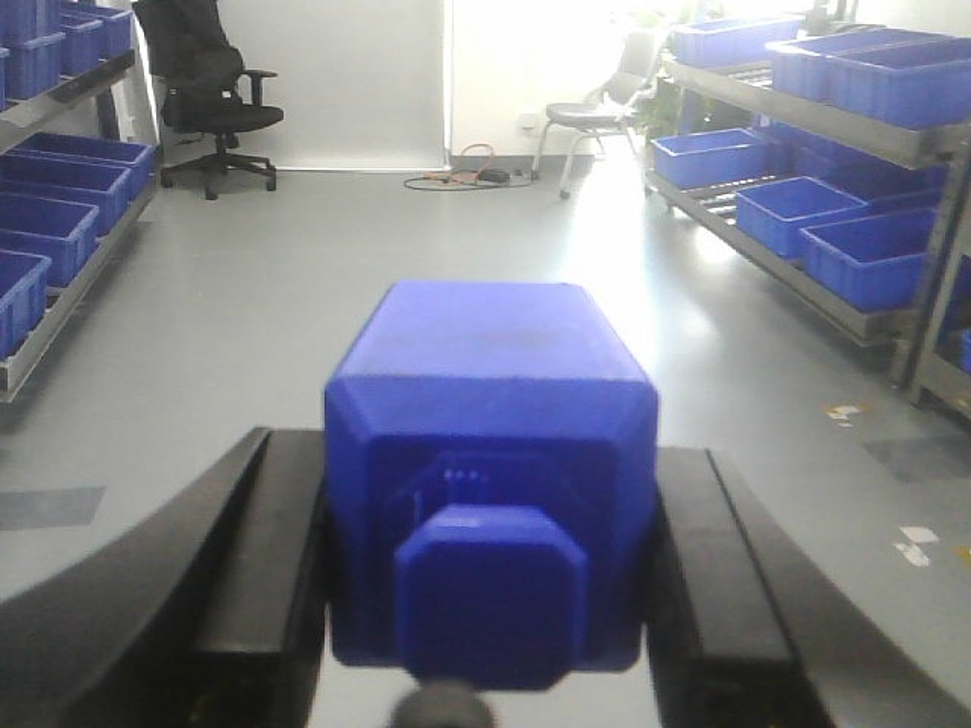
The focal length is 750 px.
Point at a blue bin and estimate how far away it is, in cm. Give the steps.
Pixel: (490, 410)
Opposite edges: (328, 484), (654, 484)
Apparent size = 654 − 328 = 326 px
Actual size ≈ 3.9 cm
Depth = focal length × actual size / apparent size = 750 × 3.9 / 326 = 9.0 cm
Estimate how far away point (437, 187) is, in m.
4.117
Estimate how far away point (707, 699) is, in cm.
7.0
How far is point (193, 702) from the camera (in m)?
0.071
